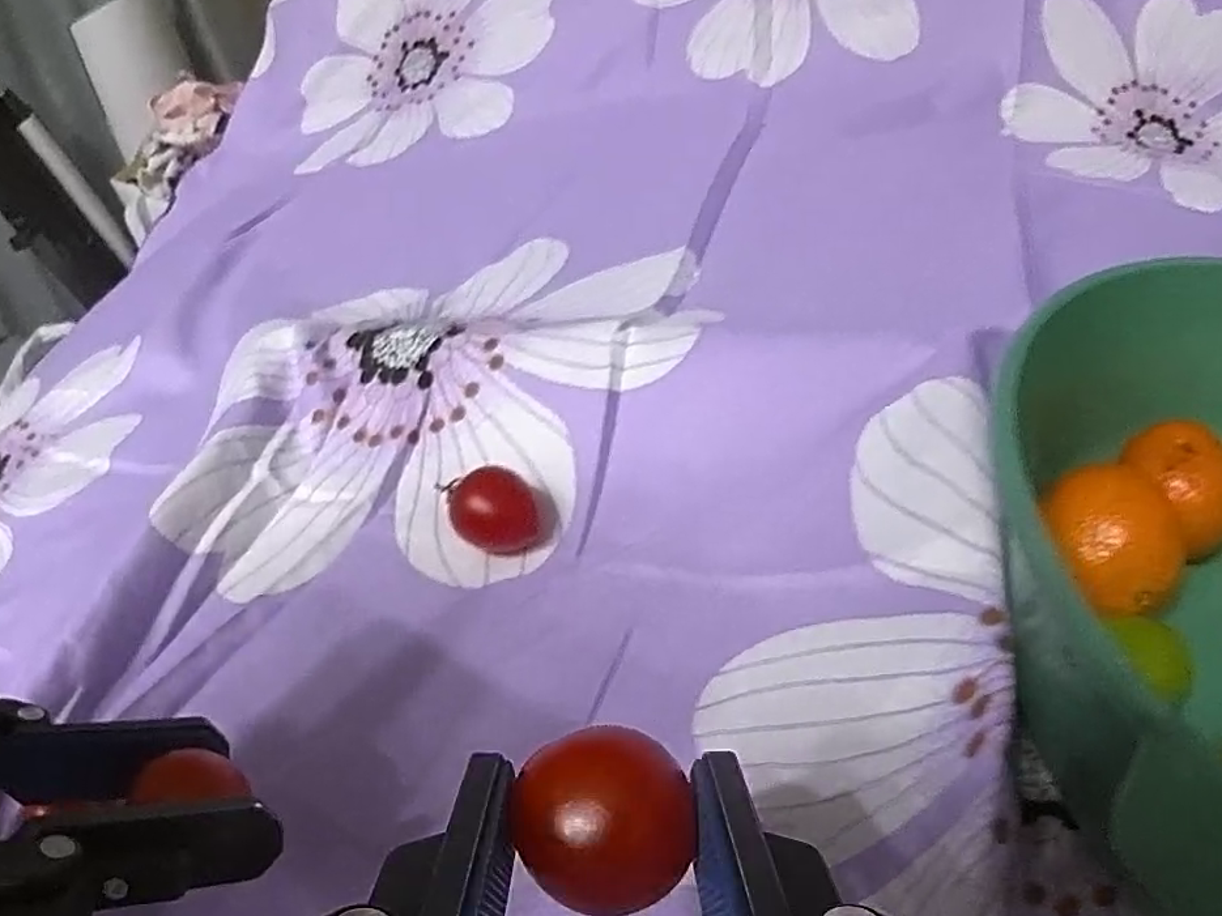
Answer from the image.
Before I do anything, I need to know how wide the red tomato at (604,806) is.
I'd say 0.026 m.
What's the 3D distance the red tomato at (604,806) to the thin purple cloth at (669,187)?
It's about 0.407 m.
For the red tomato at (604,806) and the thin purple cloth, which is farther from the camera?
I think the thin purple cloth.
